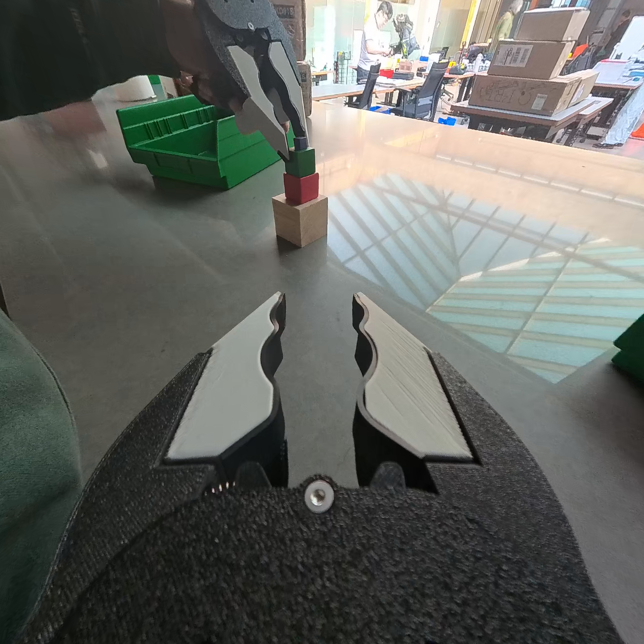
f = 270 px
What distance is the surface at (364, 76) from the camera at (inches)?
Around 150.9 inches.

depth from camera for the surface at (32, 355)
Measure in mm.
Around 176 millimeters.

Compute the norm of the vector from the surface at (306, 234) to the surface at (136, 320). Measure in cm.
Around 21.2 centimeters.

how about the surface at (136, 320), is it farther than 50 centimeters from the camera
No.

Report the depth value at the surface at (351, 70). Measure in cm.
Around 440.1 centimeters.

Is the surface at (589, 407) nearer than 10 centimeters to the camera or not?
No.

